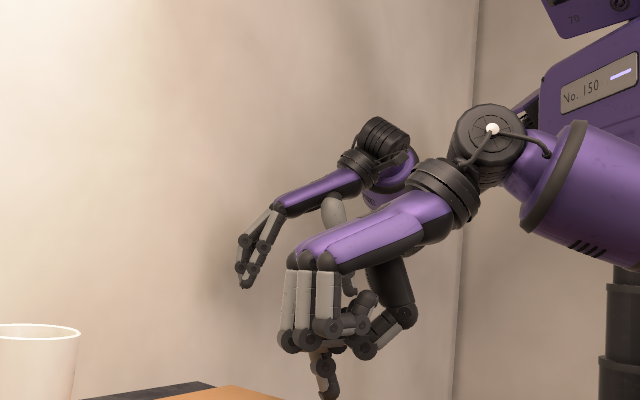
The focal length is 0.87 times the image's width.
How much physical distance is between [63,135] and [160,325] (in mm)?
384

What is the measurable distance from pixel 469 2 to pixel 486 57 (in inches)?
8.92

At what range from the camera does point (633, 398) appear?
1138 millimetres

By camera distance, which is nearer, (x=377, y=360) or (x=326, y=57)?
(x=326, y=57)

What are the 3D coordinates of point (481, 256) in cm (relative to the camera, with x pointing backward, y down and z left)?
(-215.5, 21.8, -62.3)

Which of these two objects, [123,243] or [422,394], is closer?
[123,243]

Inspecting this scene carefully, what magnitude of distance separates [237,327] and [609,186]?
0.830 meters

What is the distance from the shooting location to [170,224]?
1049 mm

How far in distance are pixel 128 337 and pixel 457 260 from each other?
147.4cm

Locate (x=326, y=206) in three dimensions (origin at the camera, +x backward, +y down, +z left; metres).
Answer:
(-1.064, 0.012, -0.012)

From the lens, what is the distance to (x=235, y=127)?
1.183 meters

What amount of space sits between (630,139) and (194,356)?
97.3cm

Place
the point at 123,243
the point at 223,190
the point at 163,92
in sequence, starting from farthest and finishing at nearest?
the point at 223,190 → the point at 163,92 → the point at 123,243

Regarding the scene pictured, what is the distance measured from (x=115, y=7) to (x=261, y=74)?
0.371 meters

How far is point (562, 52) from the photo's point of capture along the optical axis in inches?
82.05

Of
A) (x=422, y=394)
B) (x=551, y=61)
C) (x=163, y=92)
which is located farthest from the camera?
(x=551, y=61)

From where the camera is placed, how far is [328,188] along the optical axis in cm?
107.3

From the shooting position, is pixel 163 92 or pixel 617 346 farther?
pixel 617 346

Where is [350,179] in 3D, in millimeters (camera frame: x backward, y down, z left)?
(-1088, -40, -59)

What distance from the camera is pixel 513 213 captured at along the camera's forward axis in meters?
2.107

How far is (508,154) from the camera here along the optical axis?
0.631 metres

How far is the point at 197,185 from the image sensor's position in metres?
1.101

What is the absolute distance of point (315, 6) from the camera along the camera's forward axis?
1.402 meters
